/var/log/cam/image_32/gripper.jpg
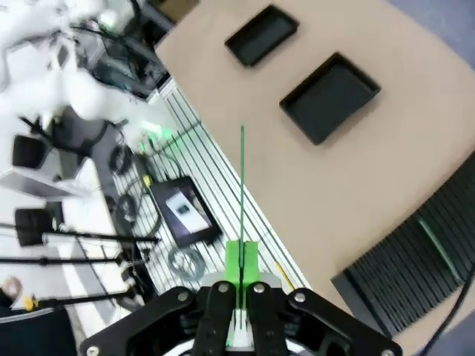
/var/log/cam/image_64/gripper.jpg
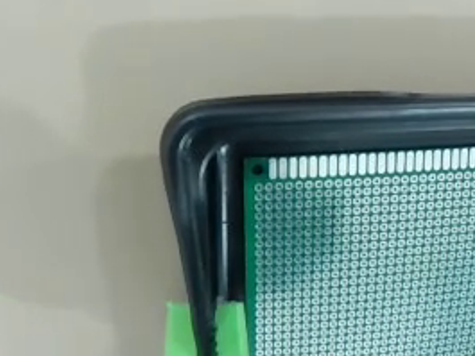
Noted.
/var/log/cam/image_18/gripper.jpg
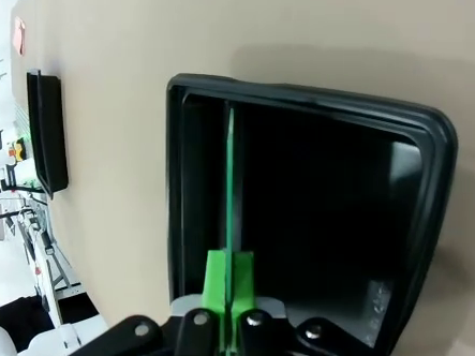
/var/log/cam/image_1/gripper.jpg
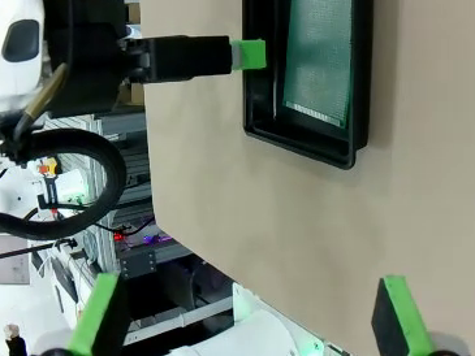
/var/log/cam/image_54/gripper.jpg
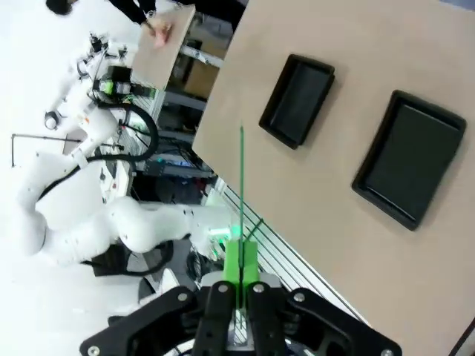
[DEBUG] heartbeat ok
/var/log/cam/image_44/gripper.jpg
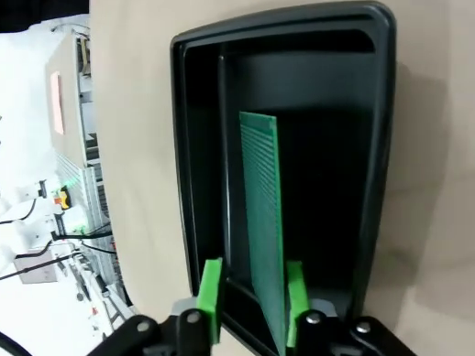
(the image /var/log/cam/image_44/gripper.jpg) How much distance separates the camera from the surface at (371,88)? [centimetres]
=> Approximately 12.4 cm
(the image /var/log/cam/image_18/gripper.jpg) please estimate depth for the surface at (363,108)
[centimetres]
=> Approximately 10.5 cm
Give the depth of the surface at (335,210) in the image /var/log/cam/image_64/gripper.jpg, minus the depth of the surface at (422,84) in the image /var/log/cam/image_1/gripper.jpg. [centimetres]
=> -12.9 cm
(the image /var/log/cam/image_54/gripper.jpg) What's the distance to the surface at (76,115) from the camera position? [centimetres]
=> Approximately 62.9 cm
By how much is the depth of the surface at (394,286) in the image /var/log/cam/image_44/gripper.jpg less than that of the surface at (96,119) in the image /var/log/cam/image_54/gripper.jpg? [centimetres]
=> 52.0 cm
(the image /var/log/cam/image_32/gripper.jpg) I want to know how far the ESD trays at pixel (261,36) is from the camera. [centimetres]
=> Approximately 65.9 cm
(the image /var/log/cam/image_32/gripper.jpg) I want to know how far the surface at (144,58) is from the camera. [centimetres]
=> Approximately 207.3 cm
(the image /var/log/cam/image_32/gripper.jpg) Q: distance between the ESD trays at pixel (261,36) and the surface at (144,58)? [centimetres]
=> Approximately 181.8 cm
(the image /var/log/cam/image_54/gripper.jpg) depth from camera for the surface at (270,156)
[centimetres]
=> Approximately 62.2 cm
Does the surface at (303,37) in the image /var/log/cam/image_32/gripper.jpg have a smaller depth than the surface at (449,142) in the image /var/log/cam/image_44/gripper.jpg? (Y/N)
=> N
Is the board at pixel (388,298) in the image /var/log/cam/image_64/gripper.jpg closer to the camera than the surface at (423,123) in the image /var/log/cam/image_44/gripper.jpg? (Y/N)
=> N
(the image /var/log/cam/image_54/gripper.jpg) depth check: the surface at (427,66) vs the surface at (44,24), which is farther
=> The surface at (44,24)
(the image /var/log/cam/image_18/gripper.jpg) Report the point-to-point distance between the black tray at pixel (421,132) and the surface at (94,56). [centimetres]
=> Approximately 35.1 cm
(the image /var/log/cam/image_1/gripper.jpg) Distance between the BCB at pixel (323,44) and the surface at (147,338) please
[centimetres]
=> Approximately 192.8 cm
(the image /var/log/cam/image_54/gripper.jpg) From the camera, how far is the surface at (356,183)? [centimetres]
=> Approximately 42.4 cm
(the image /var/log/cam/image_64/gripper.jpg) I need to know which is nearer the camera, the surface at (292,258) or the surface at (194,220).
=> The surface at (194,220)
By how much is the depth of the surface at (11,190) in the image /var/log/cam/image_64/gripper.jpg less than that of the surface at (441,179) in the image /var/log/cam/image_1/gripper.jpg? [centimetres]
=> 13.8 cm
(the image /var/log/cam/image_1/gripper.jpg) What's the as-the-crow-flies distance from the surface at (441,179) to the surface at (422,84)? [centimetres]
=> Approximately 6.6 cm
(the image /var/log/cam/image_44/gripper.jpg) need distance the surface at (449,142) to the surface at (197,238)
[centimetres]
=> Approximately 17.0 cm
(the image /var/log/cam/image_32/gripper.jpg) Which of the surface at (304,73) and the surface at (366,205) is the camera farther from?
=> The surface at (304,73)
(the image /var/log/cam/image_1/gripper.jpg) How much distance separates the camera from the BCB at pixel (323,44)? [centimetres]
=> Approximately 36.2 cm
